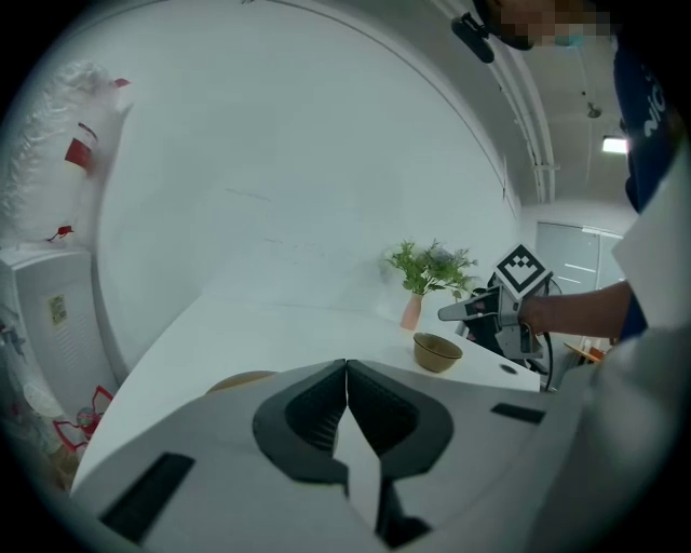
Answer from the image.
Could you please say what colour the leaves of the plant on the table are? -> The leaves are green.
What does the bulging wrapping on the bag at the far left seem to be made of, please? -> Plastic
Looking at this photo, what's the depth of the spot at (285, 208) in centimetres? -> 44.5 cm
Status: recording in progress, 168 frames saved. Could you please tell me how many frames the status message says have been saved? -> The status message says 168 frames have been saved.
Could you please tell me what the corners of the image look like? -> Dark, with a rounded fisheye edge
From where this photo was taken, how far away is the spot at (243, 318) in centimetres? -> 34.6 cm
Is the spot at (310, 415) farther from the camera than the white wall at (271, 161), or is it the other way around? -> the white wall at (271, 161)
